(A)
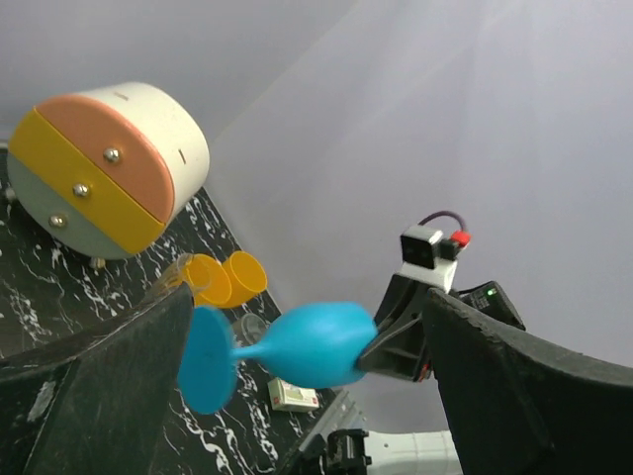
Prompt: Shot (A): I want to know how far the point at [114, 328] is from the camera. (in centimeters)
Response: 9.5

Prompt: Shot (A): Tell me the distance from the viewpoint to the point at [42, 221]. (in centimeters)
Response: 57.2

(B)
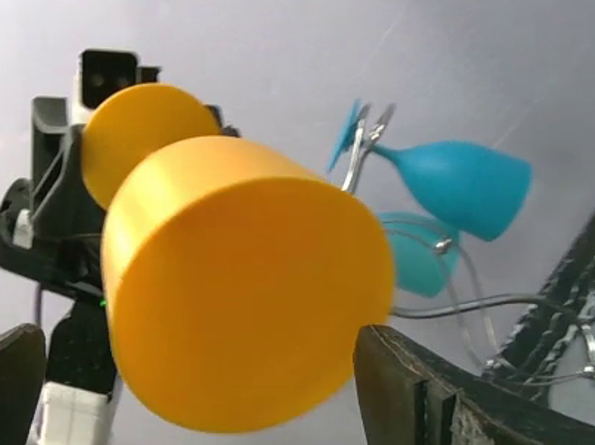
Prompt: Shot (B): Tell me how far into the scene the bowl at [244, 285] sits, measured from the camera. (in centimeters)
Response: 15.7

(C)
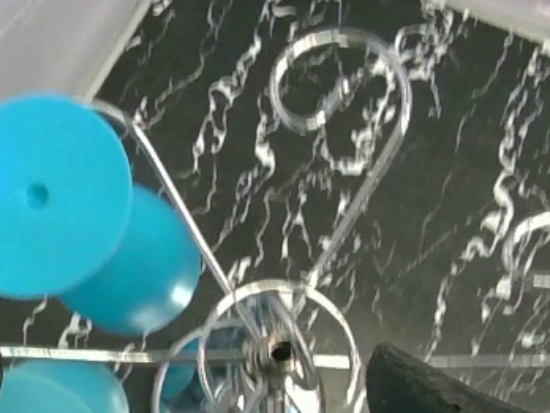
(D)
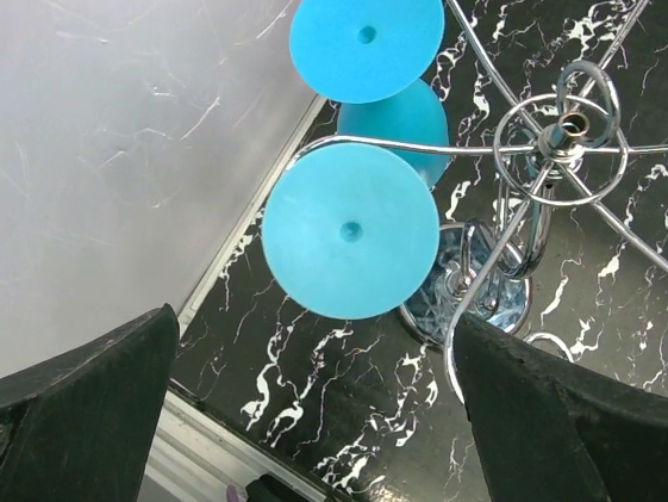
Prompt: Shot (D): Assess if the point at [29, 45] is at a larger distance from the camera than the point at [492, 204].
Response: Nope

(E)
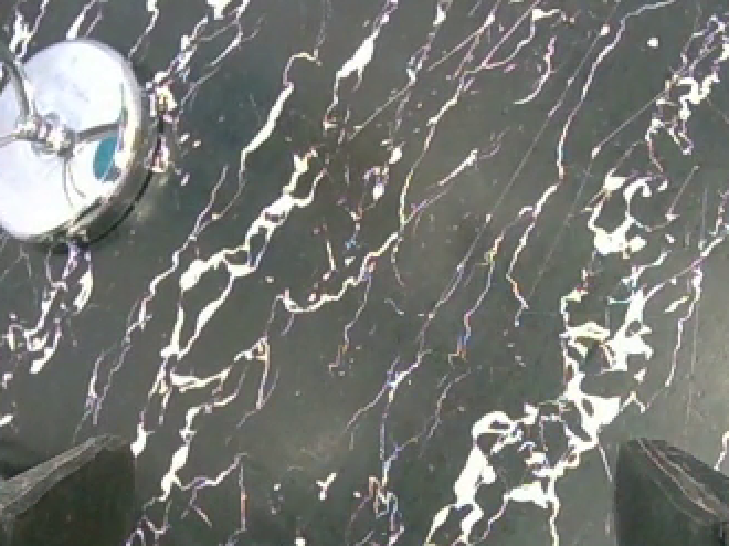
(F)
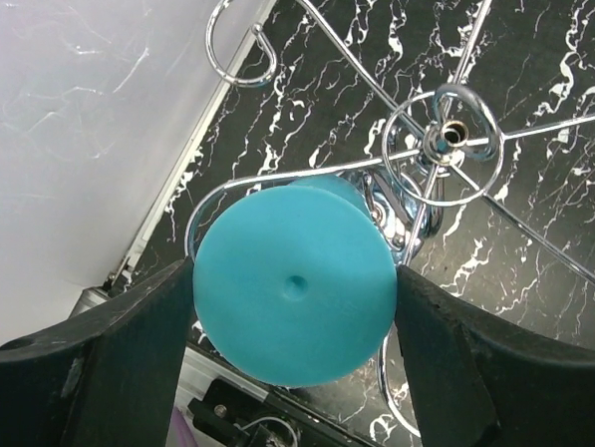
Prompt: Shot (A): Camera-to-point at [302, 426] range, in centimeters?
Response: 79.4

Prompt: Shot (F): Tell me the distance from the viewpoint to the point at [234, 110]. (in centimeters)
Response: 52.6

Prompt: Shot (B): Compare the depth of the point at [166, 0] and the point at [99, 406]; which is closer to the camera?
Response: point at [99, 406]

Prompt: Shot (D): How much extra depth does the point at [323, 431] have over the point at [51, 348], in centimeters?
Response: 7.6

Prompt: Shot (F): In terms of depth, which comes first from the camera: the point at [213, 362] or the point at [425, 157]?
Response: point at [425, 157]

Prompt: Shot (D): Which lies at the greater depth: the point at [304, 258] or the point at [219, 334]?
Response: point at [219, 334]

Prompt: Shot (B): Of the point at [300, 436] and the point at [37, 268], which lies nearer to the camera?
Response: point at [37, 268]

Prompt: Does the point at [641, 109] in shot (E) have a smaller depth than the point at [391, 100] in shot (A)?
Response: Yep

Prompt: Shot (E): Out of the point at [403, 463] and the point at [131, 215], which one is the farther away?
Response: point at [131, 215]

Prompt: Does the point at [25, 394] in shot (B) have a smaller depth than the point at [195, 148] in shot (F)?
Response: Yep

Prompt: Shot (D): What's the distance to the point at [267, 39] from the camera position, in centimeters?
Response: 48.6

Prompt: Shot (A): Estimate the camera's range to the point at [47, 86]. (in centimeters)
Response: 63.2

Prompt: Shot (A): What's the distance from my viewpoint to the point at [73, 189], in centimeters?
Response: 52.9

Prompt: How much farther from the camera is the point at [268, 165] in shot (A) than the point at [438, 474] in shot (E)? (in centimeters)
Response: 57.7

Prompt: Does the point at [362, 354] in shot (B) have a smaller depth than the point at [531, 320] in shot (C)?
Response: Yep

